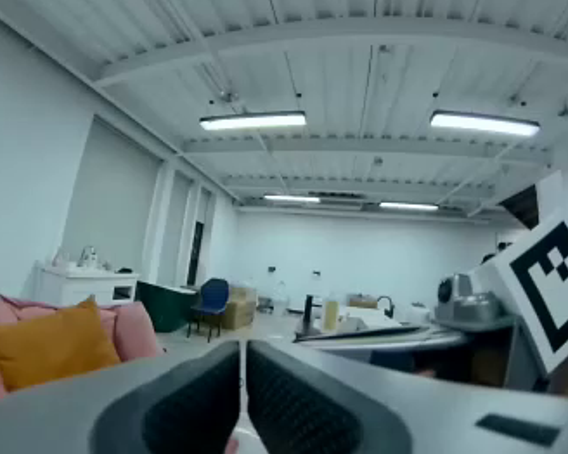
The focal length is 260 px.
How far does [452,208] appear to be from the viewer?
4.992 meters

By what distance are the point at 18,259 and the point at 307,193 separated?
15.065ft

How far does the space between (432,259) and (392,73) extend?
3.920 metres

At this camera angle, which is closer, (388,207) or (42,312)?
(42,312)

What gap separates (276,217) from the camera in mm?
5526

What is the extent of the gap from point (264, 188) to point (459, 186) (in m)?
3.557

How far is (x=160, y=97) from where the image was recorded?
270.4cm

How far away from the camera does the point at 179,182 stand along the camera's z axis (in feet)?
14.415

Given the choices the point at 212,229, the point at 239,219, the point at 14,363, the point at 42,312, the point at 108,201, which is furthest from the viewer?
the point at 239,219

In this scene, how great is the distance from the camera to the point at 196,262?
478.6cm

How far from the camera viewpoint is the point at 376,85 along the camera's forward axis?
238.6 cm

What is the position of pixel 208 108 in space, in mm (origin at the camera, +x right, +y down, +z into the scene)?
(-905, -1482, 2952)

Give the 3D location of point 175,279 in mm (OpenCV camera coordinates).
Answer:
(-1971, 999, 4491)

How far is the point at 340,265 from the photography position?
5.159 metres

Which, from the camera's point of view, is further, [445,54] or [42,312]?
[445,54]

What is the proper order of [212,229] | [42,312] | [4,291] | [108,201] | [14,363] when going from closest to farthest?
[14,363], [42,312], [4,291], [108,201], [212,229]

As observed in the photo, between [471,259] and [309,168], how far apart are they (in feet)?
12.302

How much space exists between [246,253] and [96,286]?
3.560m

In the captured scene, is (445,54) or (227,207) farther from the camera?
(227,207)

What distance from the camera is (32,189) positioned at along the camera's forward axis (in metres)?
1.688

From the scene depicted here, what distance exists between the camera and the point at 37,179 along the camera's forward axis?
1.730 m

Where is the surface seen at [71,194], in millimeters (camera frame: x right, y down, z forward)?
(-2176, -321, 2147)

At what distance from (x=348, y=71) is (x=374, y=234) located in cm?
356.0
